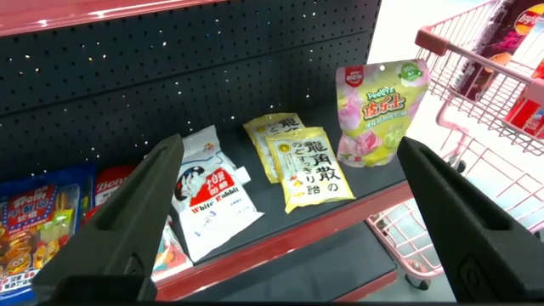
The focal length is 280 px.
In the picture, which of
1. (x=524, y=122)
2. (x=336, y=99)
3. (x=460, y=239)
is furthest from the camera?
(x=336, y=99)

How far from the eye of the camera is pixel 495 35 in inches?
19.35

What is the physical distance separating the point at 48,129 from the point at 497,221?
0.63m

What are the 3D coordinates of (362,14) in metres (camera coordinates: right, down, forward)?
(0.197, -0.313, 0.600)

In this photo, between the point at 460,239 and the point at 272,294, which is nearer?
the point at 460,239

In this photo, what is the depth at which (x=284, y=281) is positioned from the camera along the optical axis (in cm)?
80.0

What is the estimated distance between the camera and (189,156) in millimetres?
530

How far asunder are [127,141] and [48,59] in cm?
19.2

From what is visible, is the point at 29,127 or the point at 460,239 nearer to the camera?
the point at 460,239

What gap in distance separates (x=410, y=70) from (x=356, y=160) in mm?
189

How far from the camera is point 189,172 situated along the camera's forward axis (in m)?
0.50

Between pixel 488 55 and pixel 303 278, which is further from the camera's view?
pixel 303 278

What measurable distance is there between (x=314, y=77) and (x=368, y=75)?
192mm

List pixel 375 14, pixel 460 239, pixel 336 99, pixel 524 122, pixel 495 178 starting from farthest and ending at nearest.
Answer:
pixel 495 178 → pixel 336 99 → pixel 375 14 → pixel 524 122 → pixel 460 239

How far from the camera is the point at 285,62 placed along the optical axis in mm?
601

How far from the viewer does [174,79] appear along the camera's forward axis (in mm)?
531

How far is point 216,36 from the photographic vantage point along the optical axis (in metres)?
0.51

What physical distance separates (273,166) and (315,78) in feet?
0.82

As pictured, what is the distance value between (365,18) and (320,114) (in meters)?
0.23

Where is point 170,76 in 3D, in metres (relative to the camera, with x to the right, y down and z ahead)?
(-0.191, -0.154, 0.524)

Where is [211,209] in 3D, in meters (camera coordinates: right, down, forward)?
(-0.102, 0.087, 0.471)

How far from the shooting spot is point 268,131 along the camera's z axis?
620mm

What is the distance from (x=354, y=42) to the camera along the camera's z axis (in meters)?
0.64
